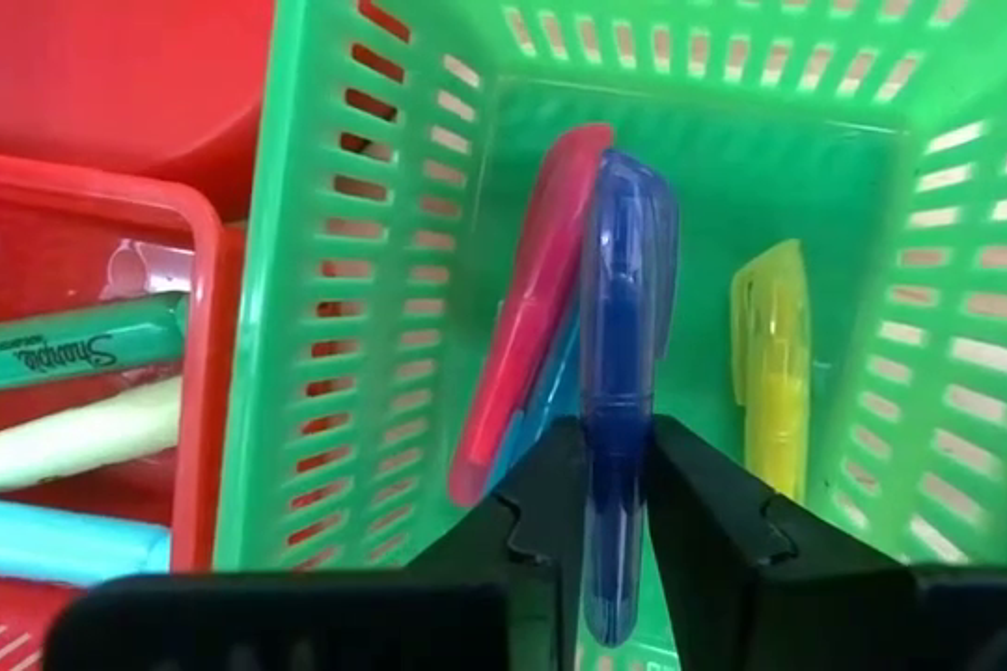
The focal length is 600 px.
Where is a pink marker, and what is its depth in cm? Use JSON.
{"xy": [556, 217], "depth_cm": 12.5}
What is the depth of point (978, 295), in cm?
8.8
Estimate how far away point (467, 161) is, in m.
0.131
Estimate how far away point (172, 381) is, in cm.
14.6
